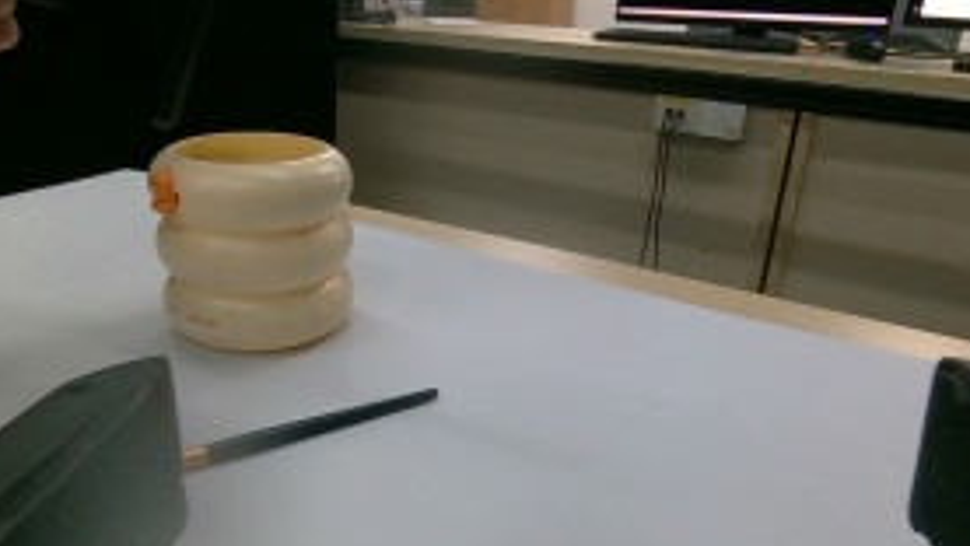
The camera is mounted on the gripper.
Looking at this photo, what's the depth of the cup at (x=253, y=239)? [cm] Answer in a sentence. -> From where the picture was taken, the cup at (x=253, y=239) is about 36.9 centimeters away.
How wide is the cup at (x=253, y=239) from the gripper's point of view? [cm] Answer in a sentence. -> To fit around the cup at (x=253, y=239), the fingers should spread 9.5 centimeters.
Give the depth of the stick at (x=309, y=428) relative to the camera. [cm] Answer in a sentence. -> The stick at (x=309, y=428) is at a depth of 33.2 centimeters.
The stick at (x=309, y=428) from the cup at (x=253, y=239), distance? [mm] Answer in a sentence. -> The actual distance between the stick at (x=309, y=428) and the cup at (x=253, y=239) is close to 101 millimeters.
